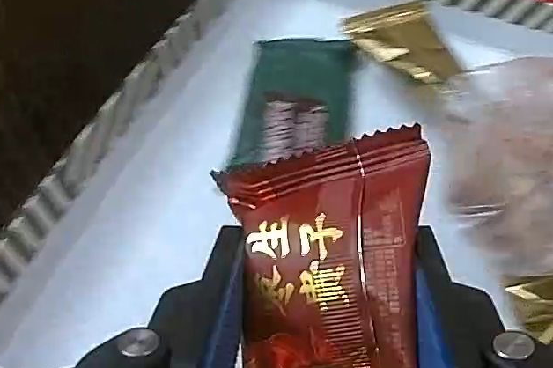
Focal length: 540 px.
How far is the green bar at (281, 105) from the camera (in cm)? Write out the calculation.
True size ≈ 4.8 cm
Opposite edges: (244, 102), (351, 112)
Size in pixels = sqrt((351 - 244)^2 + (112 - 102)^2) = 107 px
Depth = focal length * true size / size in pixels = 540 * 4.8 / 107 = 24.2 cm
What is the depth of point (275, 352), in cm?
9.9
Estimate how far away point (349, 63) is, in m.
0.262
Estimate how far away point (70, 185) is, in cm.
18.9
